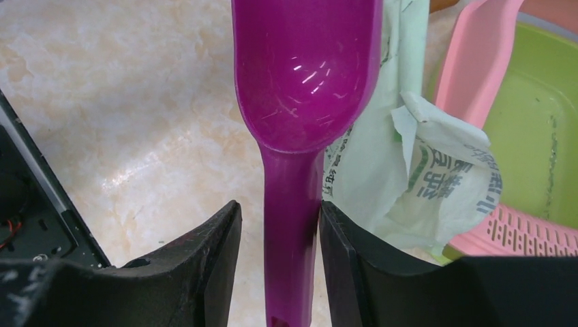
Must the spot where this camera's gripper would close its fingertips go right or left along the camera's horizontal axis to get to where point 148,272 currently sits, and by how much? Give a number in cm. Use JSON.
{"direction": "left", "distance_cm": 2.7}

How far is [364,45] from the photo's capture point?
0.115 metres

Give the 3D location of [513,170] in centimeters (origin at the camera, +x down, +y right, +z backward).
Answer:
(0.8, 34.4, -44.7)

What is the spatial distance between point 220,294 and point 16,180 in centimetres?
39.6

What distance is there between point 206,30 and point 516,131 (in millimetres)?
507

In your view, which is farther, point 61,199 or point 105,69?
point 105,69

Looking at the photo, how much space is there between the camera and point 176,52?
42.8cm

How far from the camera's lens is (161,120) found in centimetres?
40.5

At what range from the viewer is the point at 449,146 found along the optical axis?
0.220 m

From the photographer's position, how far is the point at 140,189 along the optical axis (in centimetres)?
38.4

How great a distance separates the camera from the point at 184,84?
0.420 meters

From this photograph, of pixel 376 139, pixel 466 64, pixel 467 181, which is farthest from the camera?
pixel 466 64

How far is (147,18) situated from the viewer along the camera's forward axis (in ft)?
1.424

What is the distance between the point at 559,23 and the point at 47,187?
2.377 ft

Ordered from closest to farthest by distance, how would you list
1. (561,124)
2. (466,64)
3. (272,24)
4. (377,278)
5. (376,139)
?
(377,278), (272,24), (376,139), (466,64), (561,124)

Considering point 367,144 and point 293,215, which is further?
point 367,144

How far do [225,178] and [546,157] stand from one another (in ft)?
1.621

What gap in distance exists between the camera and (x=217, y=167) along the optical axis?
40.0cm

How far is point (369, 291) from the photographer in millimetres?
66

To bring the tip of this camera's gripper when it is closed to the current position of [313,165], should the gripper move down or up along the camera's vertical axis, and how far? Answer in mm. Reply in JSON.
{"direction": "up", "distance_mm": 21}

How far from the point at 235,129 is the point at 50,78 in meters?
0.262

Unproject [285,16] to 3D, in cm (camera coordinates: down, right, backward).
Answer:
(-5.9, -0.2, -11.5)

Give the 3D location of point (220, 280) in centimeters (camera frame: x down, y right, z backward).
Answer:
(3.8, -2.3, -9.7)

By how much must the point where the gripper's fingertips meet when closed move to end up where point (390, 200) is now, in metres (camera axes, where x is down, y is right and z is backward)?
(0.003, 0.071, -0.046)

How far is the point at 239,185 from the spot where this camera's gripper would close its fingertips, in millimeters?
258

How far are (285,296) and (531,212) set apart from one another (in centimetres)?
47.0

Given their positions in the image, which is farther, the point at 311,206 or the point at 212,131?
the point at 212,131
